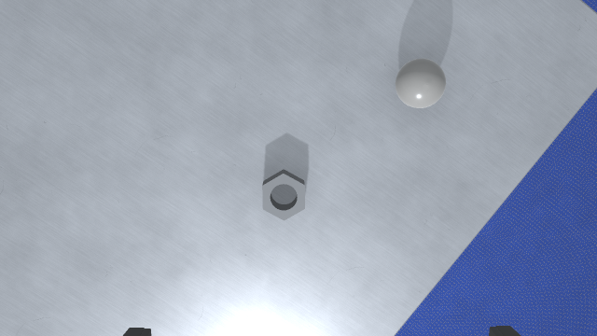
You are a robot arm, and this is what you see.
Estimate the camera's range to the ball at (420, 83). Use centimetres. That's 38.6 cm.
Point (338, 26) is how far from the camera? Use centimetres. Estimated at 41.7 cm.
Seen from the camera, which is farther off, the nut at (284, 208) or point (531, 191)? That's point (531, 191).
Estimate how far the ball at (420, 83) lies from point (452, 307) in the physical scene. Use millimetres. They're about 1280 mm apart.
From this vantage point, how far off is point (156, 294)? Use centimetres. It's roughly 46.2 cm from the lens.
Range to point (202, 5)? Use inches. Roughly 16.2 in from the viewpoint.
